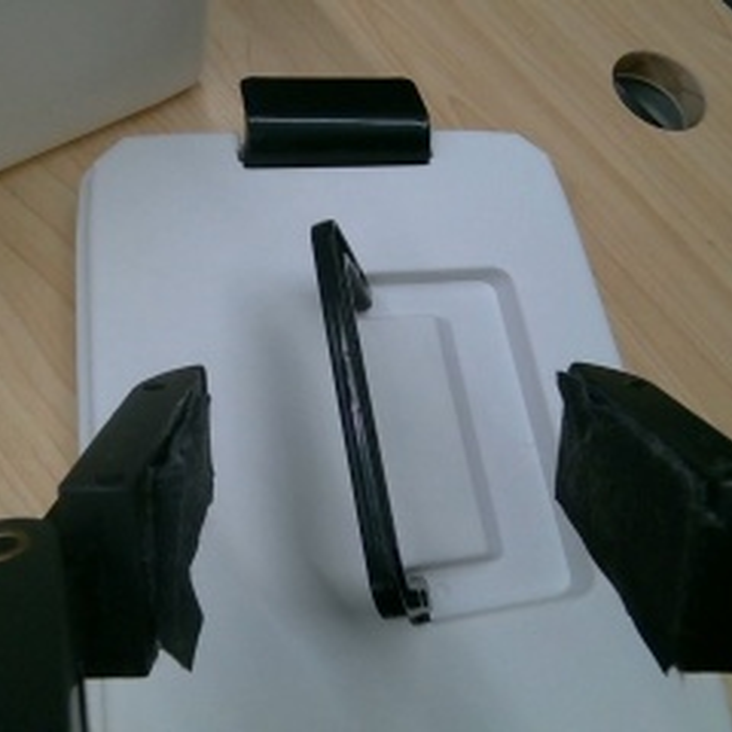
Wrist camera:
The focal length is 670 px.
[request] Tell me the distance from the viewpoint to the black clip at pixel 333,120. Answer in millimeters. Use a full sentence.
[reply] The z-distance from the camera to the black clip at pixel 333,120 is 230 mm.
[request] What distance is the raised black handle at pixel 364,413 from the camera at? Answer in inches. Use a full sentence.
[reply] The raised black handle at pixel 364,413 has a depth from the camera of 6.3 in.
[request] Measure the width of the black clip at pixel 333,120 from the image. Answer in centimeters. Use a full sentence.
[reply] To grasp the black clip at pixel 333,120, the gripper must open about 3.2 cm.
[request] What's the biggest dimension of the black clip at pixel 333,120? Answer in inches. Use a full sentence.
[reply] Tip to tip, the black clip at pixel 333,120 measures about 2.6 in.
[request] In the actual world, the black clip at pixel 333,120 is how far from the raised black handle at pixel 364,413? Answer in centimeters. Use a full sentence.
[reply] The segment joining the black clip at pixel 333,120 and the raised black handle at pixel 364,413 has a length of 11.9 cm.
